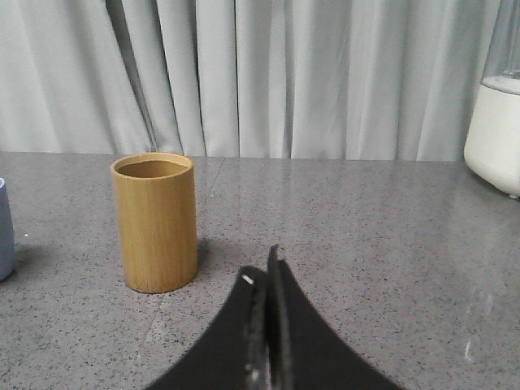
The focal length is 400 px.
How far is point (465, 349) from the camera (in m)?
0.352
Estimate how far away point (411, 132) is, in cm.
81.7
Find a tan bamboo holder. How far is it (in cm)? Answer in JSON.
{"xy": [154, 184], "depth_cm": 37.9}
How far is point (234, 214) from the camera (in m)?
0.596
